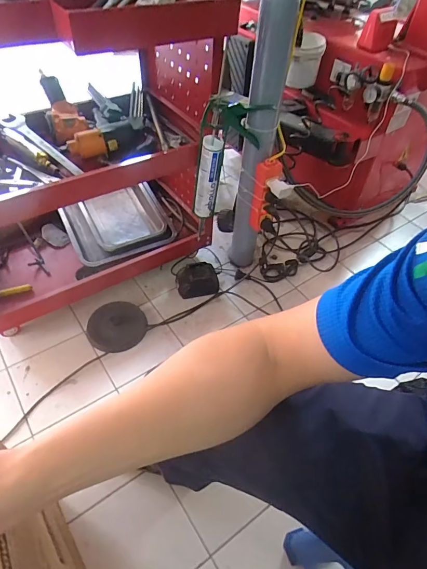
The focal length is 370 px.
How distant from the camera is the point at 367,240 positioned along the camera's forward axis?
124.0 cm

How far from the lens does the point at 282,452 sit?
36.5cm

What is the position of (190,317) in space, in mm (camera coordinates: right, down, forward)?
(-64, 92, 1012)

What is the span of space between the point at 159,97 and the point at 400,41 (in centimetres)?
64.7

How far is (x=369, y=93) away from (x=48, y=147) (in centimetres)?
78.9

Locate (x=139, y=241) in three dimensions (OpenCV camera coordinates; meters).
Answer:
(-0.206, -0.122, 1.030)

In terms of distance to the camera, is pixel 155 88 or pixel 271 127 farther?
pixel 155 88

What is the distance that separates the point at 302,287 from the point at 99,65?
0.812m

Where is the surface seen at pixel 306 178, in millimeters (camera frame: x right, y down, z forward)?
(274, -312, 1077)

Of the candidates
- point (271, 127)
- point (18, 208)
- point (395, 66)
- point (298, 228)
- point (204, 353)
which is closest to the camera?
point (204, 353)

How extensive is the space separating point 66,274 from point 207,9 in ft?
2.353

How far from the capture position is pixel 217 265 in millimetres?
1135

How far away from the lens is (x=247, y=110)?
0.773 metres

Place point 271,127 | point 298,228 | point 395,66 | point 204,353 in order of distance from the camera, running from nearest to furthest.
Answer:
point 204,353 < point 271,127 < point 395,66 < point 298,228

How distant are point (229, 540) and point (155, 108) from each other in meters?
1.027

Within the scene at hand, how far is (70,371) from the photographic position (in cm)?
90.1

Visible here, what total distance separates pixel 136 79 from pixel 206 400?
0.966 meters

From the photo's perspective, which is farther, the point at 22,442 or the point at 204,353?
the point at 22,442

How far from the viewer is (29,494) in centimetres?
23.6

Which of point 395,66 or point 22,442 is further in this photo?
point 395,66

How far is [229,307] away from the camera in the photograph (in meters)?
1.044

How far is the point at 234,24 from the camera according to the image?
61.7 centimetres

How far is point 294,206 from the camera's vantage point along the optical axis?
50.07 inches
